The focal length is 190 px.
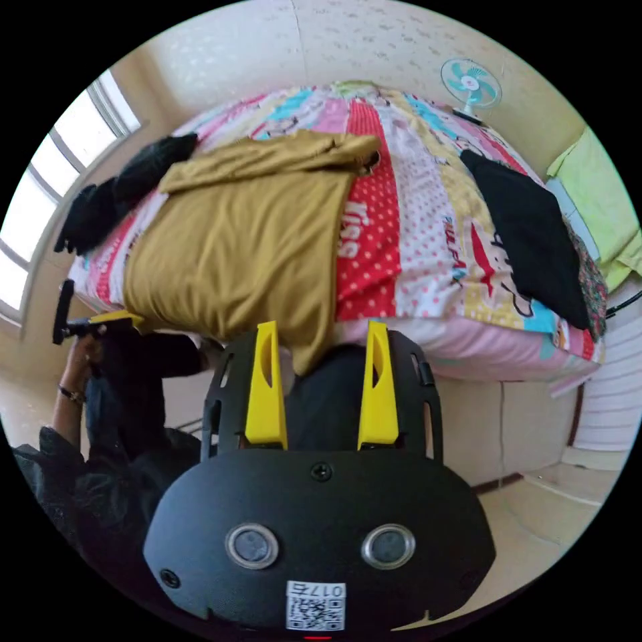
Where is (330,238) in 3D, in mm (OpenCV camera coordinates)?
(9, -95, 190)

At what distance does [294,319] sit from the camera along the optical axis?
197mm

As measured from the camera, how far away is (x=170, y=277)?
0.217 m

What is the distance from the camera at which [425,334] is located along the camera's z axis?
18.7cm

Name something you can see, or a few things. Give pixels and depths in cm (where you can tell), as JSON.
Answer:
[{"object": "mustard-yellow ribbed long sleeve shirt", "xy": [247, 247], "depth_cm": 20.5}, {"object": "small teal fan", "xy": [472, 83]}]

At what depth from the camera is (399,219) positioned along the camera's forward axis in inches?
8.30

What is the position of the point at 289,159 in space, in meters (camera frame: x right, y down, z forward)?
(-0.053, -0.272, 0.232)

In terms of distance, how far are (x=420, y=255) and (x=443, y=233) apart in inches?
2.54

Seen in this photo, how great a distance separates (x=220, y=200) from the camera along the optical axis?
0.776 ft

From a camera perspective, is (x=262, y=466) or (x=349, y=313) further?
(x=349, y=313)

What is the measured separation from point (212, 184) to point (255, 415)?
1.292 ft

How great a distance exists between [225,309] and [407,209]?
0.911ft

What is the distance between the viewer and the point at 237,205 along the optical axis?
22.7cm

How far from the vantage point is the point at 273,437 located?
58 millimetres

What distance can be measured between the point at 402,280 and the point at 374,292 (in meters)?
0.034

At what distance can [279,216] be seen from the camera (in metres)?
0.208

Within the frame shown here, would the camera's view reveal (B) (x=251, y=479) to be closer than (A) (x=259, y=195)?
Yes
